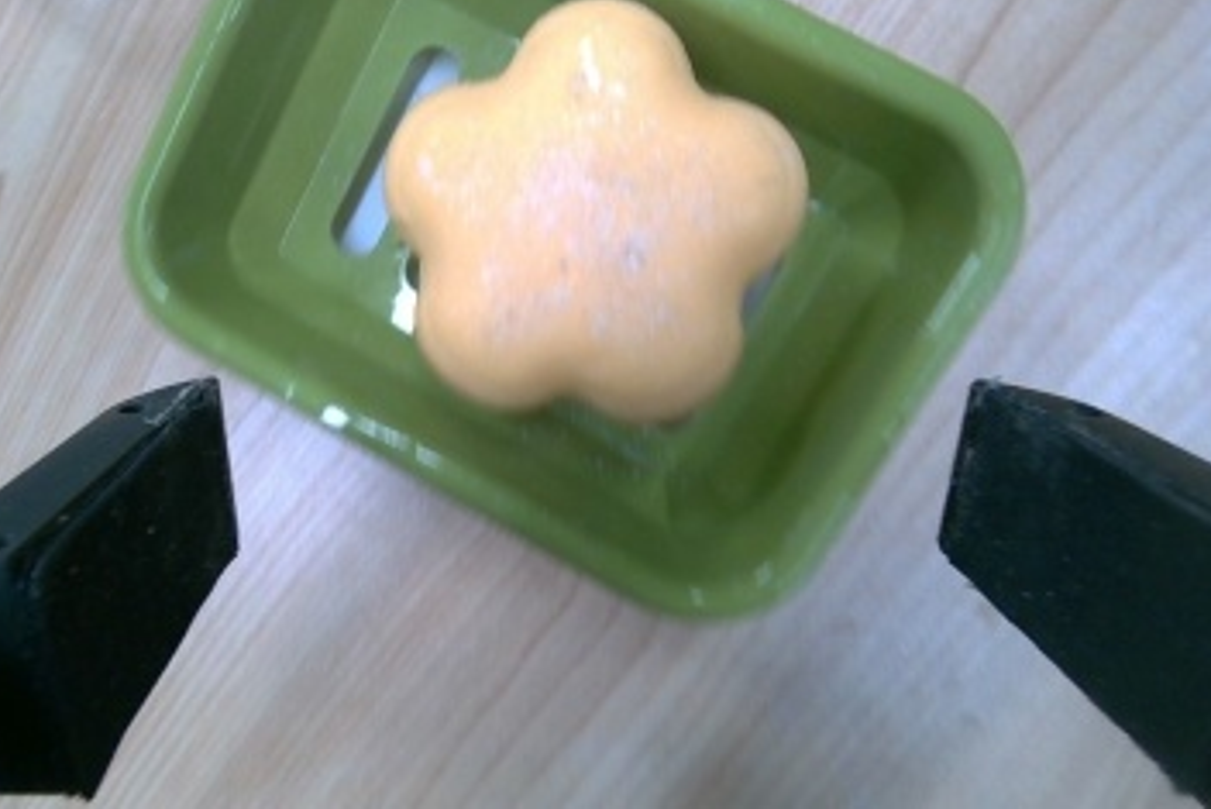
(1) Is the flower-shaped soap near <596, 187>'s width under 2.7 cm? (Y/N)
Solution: N
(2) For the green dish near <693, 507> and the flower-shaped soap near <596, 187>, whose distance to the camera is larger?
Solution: the green dish
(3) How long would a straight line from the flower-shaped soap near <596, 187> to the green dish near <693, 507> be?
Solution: approximately 2.6 in
